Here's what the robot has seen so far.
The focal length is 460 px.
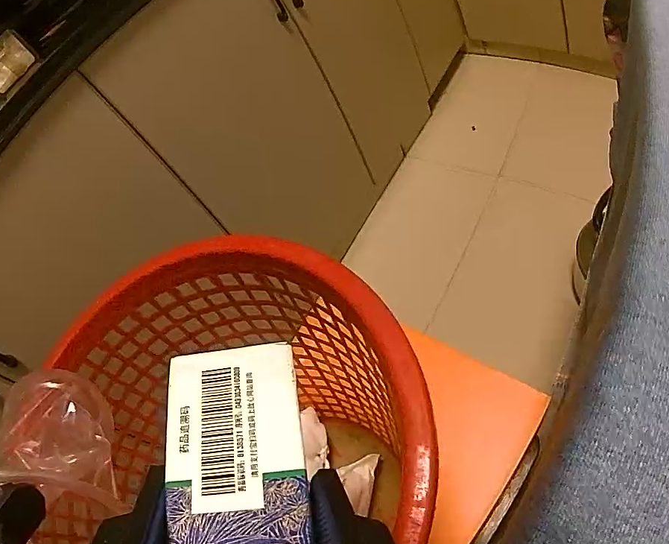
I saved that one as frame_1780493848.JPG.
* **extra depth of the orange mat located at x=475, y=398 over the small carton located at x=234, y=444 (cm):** 19.7
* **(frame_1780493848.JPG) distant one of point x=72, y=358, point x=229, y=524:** point x=72, y=358
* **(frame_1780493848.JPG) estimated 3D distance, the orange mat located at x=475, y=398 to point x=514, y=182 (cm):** 94.7
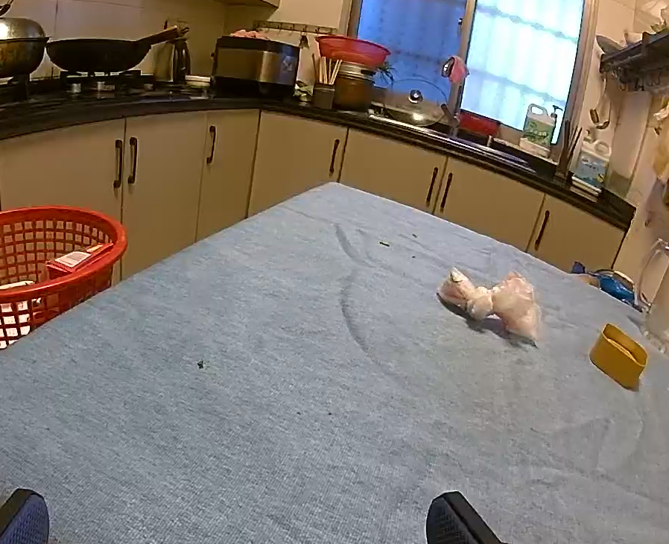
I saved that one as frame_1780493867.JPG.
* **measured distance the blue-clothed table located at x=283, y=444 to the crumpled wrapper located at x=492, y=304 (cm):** 25.9
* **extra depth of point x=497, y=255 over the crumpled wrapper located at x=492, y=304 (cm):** 25.0
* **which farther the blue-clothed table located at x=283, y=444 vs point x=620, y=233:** point x=620, y=233
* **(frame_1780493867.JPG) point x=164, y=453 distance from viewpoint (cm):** 19.0
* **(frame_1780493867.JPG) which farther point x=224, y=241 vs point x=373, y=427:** point x=224, y=241
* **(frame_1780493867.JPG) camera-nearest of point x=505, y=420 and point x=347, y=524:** point x=347, y=524
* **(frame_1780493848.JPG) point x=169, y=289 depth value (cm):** 21.8
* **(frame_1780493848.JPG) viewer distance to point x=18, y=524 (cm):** 11.3
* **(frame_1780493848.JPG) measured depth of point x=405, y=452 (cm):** 12.4
